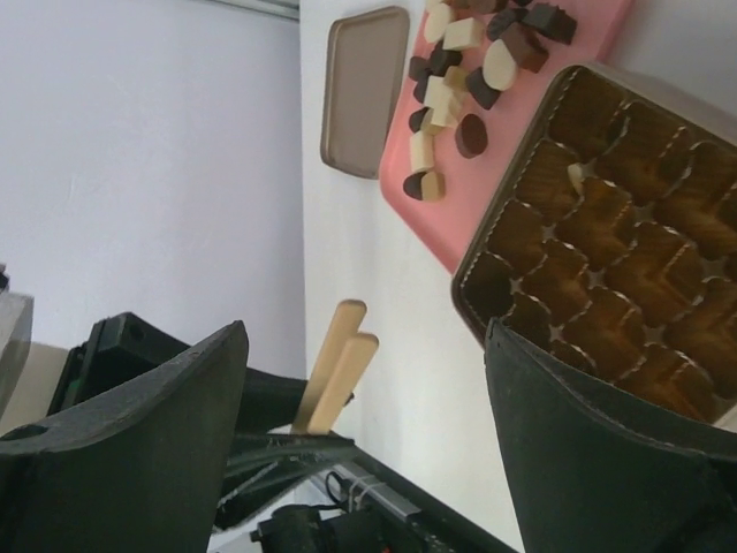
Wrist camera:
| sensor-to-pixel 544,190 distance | 32cm |
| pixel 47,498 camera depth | 6cm |
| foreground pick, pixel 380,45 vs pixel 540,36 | Pixel 540,36 |
